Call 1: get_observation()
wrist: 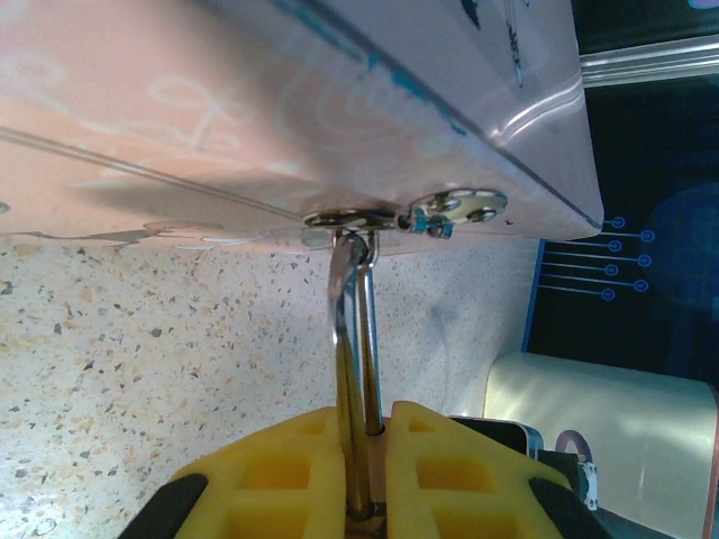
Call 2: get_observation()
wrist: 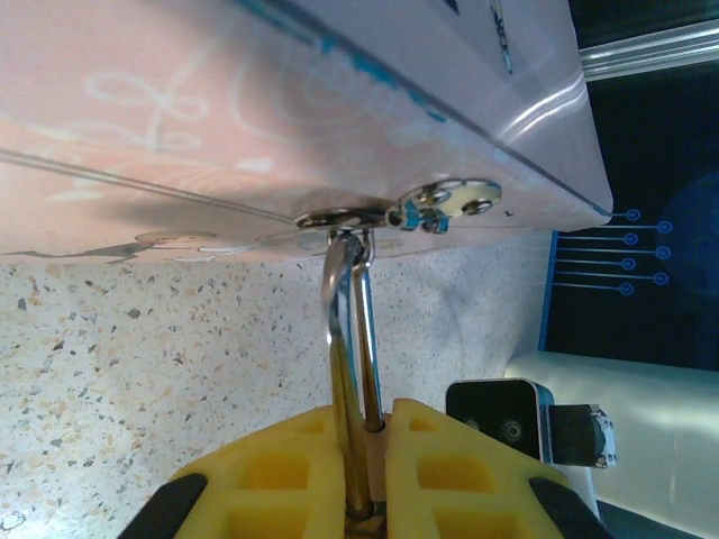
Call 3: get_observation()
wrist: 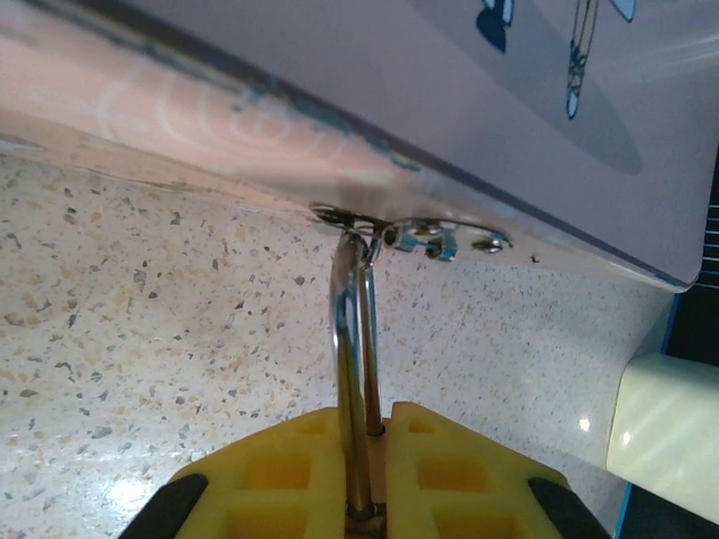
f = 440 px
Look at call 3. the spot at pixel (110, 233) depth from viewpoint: 0.107 metres
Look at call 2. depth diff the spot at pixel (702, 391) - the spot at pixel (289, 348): 0.168 metres
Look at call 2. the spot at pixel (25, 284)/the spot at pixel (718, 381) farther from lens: the spot at pixel (718, 381)
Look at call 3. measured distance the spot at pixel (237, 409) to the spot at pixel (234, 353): 0.019 metres
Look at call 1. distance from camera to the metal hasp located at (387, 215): 0.069 metres
